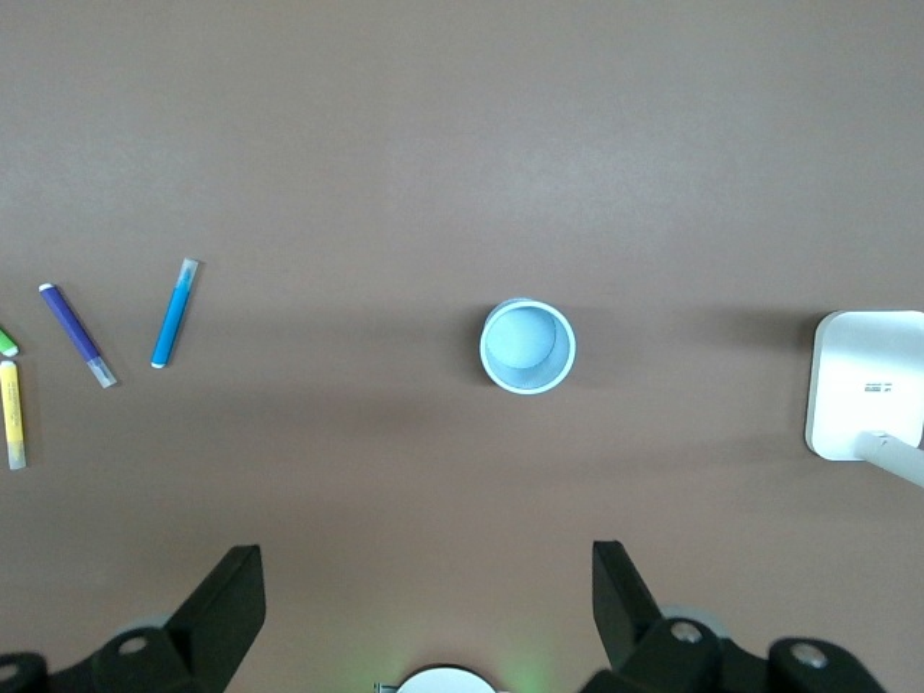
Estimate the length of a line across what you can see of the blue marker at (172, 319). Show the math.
Physical span ≈ 13.0 cm
Edge pixels: (158, 367), (191, 259)
Span in pixels = √((191 − 158)² + (367 − 259)²) = 113 px
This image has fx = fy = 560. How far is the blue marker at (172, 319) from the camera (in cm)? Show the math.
Distance from the camera = focal length × physical span / span in pixels = 560 × 13.0 / 113 = 64.4 cm
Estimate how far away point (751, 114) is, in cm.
57.0
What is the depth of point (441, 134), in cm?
58.5
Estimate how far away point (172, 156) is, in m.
0.60
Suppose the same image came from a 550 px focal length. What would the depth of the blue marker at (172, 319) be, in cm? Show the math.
Distance from the camera = focal length × physical span / span in pixels = 550 × 13.0 / 113 = 63.3 cm
